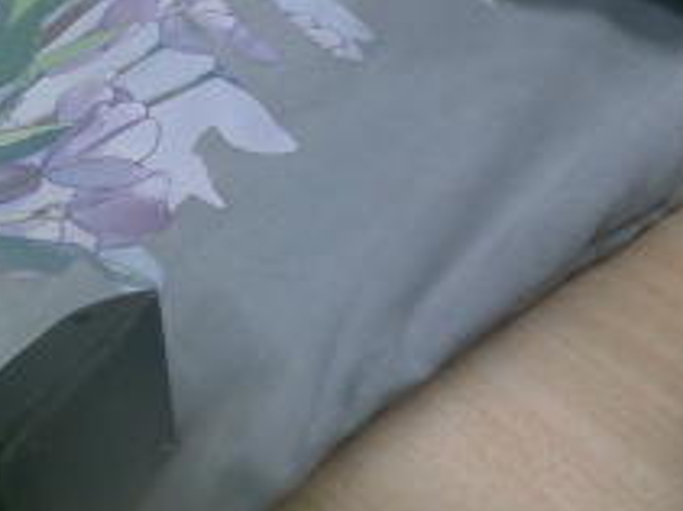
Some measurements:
Okay, pixel (114, 289) versus pixel (461, 17): which one's closer to the camera? Answer: Pixel (114, 289) is closer to the camera.
What's the range from the camera to pixel (315, 218)? Answer: It's roughly 11.7 centimeters from the lens.
Depth of pixel (215, 189) from the viewer? Answer: It's 12.2 centimeters away.
